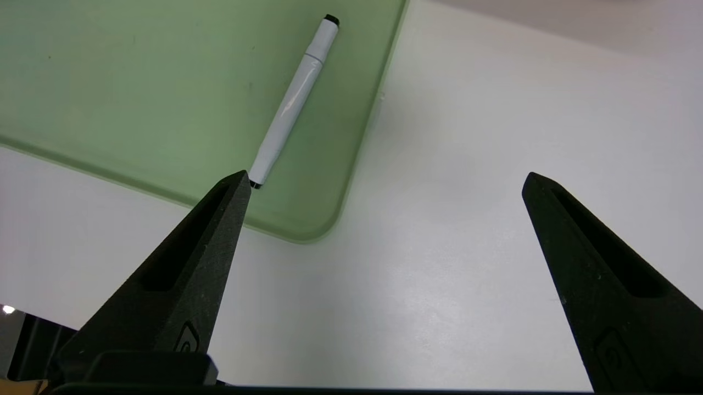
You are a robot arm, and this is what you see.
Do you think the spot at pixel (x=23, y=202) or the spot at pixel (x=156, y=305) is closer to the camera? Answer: the spot at pixel (x=156, y=305)
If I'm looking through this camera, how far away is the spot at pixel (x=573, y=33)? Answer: approximately 29.2 cm
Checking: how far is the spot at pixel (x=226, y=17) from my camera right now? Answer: approximately 30.3 cm
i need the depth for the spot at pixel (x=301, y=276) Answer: approximately 30.7 cm
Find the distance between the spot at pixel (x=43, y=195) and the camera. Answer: approximately 31.8 cm
